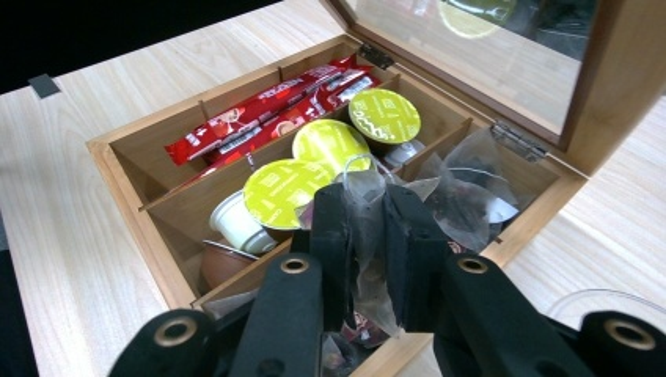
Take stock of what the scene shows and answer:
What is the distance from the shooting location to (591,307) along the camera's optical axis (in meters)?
0.232

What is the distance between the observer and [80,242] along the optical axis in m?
0.262

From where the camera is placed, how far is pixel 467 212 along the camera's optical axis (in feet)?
0.651

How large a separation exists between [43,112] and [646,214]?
579 mm

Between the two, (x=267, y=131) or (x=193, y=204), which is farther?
(x=267, y=131)

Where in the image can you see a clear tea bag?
(365, 195)

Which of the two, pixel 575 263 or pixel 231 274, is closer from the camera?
pixel 231 274

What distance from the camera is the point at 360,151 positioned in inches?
9.08

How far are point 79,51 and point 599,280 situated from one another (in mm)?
786

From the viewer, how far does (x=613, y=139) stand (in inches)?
5.70

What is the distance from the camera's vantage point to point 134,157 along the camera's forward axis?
0.791 feet

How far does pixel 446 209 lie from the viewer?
200 millimetres

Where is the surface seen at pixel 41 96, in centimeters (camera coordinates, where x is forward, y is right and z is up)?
(37.4, -32.1, 10.1)

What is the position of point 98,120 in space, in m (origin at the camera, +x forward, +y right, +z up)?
(0.351, -0.242, 0.070)

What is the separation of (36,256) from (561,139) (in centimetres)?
36.1

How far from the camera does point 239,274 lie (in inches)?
6.58

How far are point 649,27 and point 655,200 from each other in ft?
0.906

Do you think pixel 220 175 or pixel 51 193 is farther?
pixel 51 193
